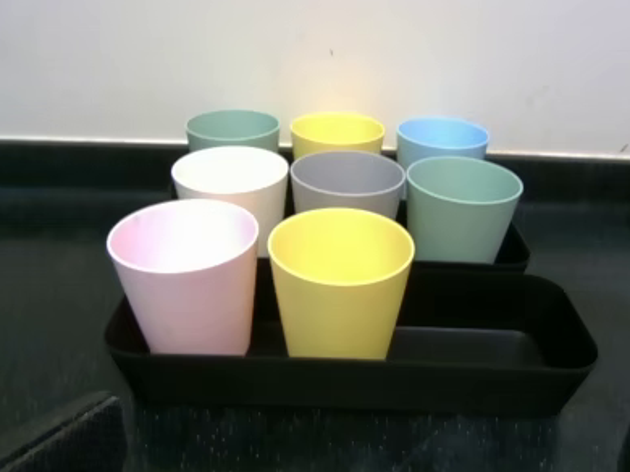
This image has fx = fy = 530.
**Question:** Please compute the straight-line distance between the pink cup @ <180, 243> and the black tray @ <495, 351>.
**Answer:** 206 mm

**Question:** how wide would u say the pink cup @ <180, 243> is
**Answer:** 67 mm

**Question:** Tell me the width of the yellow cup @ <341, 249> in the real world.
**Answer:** 62 mm

